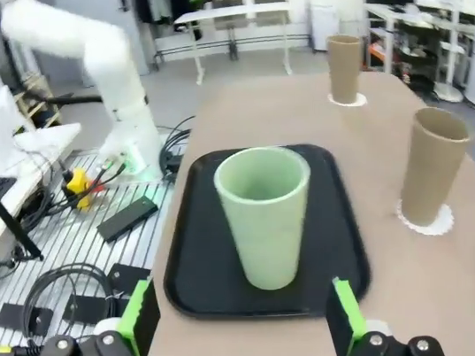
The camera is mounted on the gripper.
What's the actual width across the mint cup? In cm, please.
7.9 cm
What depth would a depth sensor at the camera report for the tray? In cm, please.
40.3 cm
